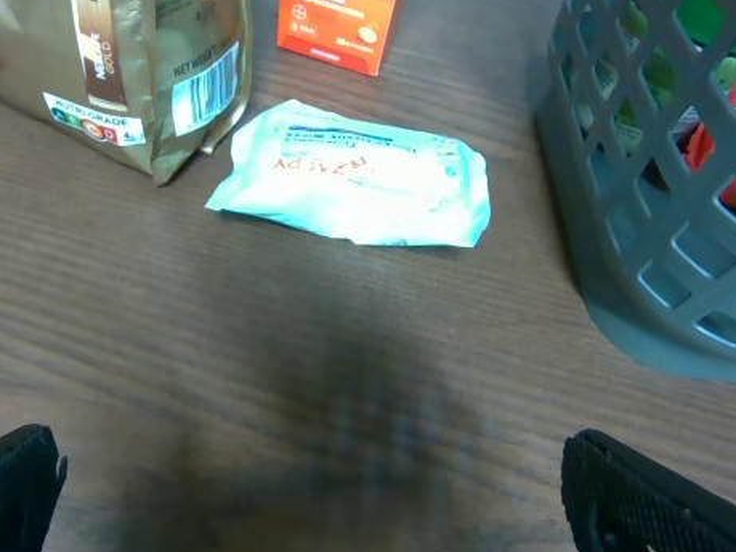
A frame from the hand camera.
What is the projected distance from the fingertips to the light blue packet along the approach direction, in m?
That'd be 0.158 m.
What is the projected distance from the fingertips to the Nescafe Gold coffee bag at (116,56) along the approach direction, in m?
That'd be 0.144 m.
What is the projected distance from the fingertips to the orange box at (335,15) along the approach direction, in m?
That'd be 0.266 m.
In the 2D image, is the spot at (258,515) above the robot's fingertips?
No.
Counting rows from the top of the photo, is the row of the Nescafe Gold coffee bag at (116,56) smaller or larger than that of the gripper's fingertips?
The row number is smaller for the Nescafe Gold coffee bag at (116,56).
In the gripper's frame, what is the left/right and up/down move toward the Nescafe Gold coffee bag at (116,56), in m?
It's 0.074 m to the left and 0.059 m up in the gripper's frame.
